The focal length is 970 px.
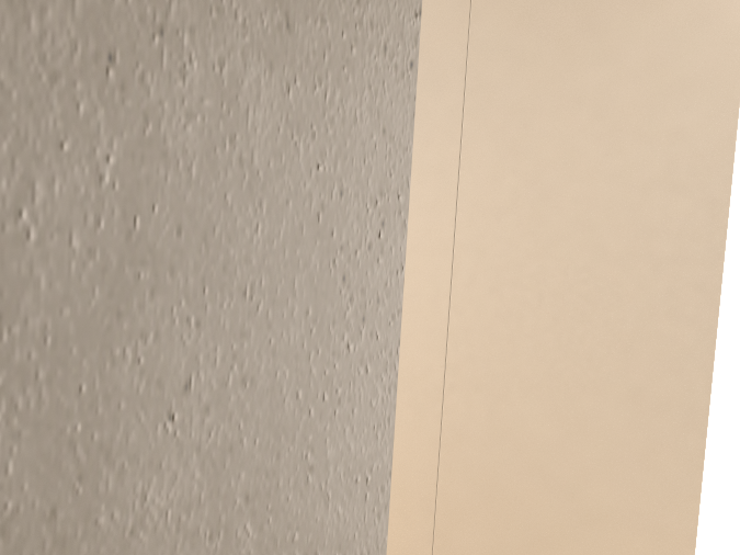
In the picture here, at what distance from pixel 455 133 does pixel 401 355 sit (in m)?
0.72

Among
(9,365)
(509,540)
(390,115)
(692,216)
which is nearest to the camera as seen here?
(9,365)

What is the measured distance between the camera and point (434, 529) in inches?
121

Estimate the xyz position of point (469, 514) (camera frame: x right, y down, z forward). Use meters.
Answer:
(0.31, 0.75, 3.03)

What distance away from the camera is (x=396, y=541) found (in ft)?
10.3

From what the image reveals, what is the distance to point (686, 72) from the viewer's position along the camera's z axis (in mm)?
2723

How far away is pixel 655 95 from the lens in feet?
9.06

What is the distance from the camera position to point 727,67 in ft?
8.78

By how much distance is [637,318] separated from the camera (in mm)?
2792

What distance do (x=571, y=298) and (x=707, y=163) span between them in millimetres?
532

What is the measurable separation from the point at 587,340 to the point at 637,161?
533 mm

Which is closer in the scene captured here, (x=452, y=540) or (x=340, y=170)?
(x=340, y=170)

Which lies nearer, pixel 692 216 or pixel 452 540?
pixel 692 216

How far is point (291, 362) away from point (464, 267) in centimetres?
264

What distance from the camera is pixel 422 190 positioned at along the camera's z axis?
308 cm

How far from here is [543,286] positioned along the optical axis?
291 centimetres

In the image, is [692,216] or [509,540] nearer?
[692,216]

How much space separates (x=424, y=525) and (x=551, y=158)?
122 centimetres

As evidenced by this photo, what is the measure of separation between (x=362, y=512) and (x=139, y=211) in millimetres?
229

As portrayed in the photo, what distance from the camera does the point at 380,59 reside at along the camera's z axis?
18.1 inches

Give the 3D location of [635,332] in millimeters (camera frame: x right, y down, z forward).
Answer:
(764, 160, 2795)

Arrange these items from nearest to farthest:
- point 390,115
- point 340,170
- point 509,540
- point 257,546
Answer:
point 257,546 < point 340,170 < point 390,115 < point 509,540

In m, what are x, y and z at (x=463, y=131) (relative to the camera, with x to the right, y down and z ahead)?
(0.29, -0.45, 3.02)
